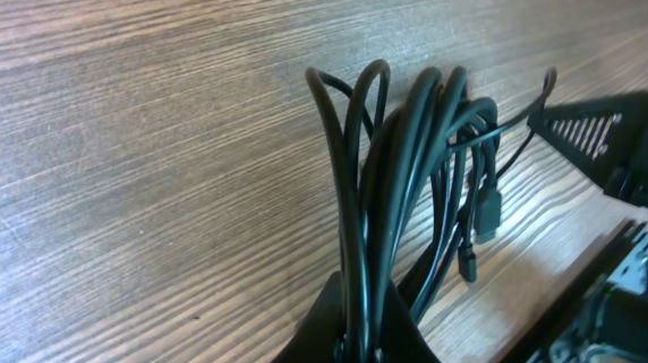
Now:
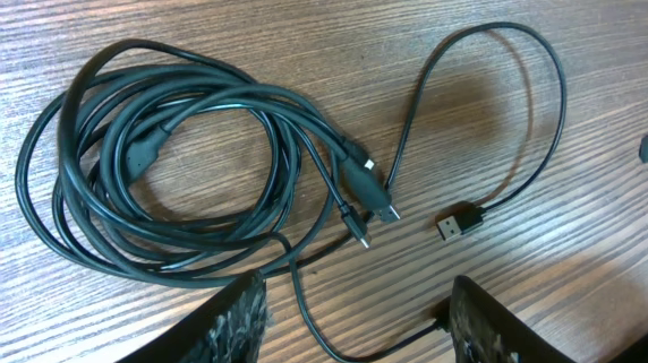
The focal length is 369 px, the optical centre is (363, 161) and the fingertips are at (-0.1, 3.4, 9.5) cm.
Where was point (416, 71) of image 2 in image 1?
[274, 104]
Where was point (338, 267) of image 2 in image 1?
[223, 306]
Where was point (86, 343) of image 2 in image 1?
out of view
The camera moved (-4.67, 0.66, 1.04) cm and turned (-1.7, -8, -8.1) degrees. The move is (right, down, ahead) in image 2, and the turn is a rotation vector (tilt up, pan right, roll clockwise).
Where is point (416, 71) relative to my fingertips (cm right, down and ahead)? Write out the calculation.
Same point in image 1: (274, 104)
Lens distortion: small
Without the rotation = (274, 104) rotated by (1.7, 8, 8.1) degrees = (336, 86)
Parallax in x = 336 - 416 = -80 px
Pixels from centre = 336 - 363 = -27 px
Depth = (focal length × move right - pixels from centre × move ahead) / parallax = (369 × (-4.67) - (-27) × 1.04) / (-80) = (-1723.23 - (-28.08)) / (-80) = -1695.15 / (-80) = 21.2 cm
Right of the camera = (x - centre x) × depth / focal length = (416 - 363) × 21.2 / 369 = 3.0 cm
Down from the camera = (y - centre y) × depth / focal length = (71 - 161) × 21.2 / 369 = -5.2 cm
Offset = (right, down, depth) - fingertips = (3.0, -5.2, 21.2) - (-0.1, 3.4, 9.5) = (3.1, -8.6, 11.7) cm
Would closing now pinch that exact spot? no
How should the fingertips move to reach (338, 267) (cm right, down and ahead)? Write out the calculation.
Same point in image 1: (223, 306)
Lens distortion: small
Without the rotation = (223, 306) rotated by (1.7, 8, 8.1) degrees = (263, 271)
Parallax in x = 263 - 338 = -75 px
Pixels from centre = 263 - 363 = -100 px
Depth = (focal length × move right - pixels from centre × move ahead) / parallax = (369 × (-4.67) - (-100) × 1.04) / (-75) = (-1723.23 - (-104)) / (-75) = -1619.23 / (-75) = 21.6 cm
Right of the camera = (x - centre x) × depth / focal length = (338 - 363) × 21.6 / 369 = -1.5 cm
Down from the camera = (y - centre y) × depth / focal length = (267 - 161) × 21.6 / 369 = 6.2 cm
Offset = (right, down, depth) - fingertips = (-1.5, 6.2, 21.6) - (-0.1, 3.4, 9.5) = (-1.4, 2.8, 12.1) cm
Would closing now pinch that exact spot? no
